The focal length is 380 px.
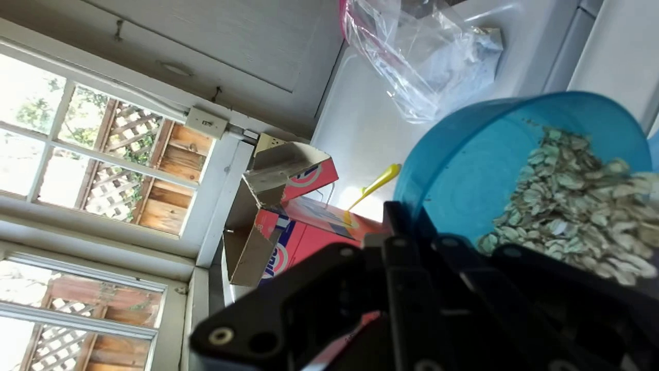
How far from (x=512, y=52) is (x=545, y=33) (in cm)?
4.0

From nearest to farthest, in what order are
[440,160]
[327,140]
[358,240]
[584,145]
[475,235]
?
[440,160] → [584,145] → [475,235] → [358,240] → [327,140]

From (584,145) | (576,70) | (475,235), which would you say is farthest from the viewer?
(576,70)

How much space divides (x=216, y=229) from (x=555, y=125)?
3.732ft

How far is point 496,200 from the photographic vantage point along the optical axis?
0.196 metres

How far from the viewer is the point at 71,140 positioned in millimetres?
1070

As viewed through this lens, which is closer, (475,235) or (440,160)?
(440,160)

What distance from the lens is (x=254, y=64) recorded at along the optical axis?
45.97 inches

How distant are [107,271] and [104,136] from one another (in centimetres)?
142.3

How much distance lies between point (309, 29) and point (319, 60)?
0.098m

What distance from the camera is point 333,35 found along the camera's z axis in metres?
1.221

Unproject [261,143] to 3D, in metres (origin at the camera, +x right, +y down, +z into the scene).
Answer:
(-0.217, -0.133, 1.160)

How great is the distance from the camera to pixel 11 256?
3.158 ft

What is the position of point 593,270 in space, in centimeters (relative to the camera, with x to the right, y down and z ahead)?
(12.4, 4.0, 18.0)

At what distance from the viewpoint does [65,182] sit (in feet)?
7.236

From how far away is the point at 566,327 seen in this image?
0.108 meters

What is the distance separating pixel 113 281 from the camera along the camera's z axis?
106.0 cm

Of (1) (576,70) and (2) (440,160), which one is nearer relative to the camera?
(2) (440,160)

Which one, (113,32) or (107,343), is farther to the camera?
(107,343)

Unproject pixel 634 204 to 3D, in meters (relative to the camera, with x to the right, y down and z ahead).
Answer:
(0.137, 0.008, 0.172)

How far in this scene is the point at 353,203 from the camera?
729 millimetres

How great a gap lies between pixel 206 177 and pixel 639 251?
1.137 m

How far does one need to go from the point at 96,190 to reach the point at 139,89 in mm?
1554
